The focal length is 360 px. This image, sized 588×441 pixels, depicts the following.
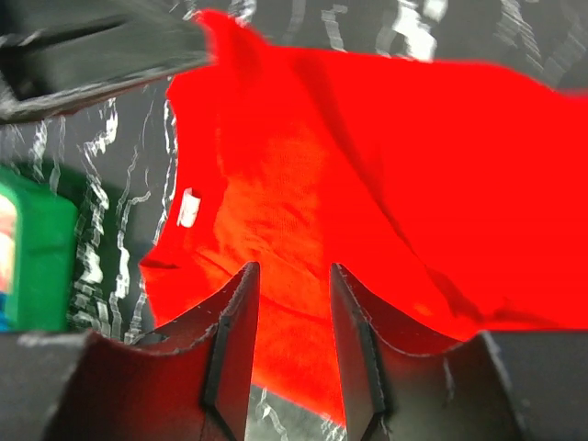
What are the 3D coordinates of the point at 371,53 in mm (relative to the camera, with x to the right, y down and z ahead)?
(45, -104, 218)

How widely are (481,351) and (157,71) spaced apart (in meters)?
0.154

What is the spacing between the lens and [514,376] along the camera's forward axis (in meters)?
0.032

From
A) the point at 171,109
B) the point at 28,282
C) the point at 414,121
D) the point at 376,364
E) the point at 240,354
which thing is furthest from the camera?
the point at 28,282

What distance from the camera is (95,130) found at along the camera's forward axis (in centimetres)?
36.5

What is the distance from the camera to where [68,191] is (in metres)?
0.397

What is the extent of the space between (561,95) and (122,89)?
203mm

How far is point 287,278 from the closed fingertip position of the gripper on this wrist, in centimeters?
9.4

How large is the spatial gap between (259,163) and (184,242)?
103mm

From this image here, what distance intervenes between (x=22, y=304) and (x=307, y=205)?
324 mm

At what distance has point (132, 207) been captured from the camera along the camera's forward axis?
1.123 feet

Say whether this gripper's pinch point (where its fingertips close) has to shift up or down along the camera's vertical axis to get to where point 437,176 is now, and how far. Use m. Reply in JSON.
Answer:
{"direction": "up", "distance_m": 0.045}

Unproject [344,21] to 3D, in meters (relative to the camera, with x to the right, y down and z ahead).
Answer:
(0.030, -0.128, 0.225)

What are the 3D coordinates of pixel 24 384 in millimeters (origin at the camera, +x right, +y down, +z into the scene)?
(-24, 14, 32)

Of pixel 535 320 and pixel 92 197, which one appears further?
pixel 92 197

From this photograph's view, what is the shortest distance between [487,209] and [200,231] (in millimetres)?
201

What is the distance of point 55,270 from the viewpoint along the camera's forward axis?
38.5 cm

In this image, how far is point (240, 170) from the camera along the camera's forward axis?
0.250 meters

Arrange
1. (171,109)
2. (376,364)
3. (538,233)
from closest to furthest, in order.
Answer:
(376,364) < (538,233) < (171,109)

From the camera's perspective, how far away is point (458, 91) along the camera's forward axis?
0.623 feet

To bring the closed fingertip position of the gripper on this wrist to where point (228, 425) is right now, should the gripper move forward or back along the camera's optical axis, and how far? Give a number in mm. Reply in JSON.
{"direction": "back", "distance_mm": 65}

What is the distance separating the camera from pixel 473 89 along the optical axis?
0.187 metres

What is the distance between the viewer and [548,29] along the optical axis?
0.571ft

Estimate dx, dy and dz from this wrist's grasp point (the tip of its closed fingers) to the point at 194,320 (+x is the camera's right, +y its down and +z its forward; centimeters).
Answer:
(-2.4, 0.4, -6.1)

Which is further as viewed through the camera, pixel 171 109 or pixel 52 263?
pixel 52 263

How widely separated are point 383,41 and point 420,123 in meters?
0.058

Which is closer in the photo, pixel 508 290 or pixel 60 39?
pixel 60 39
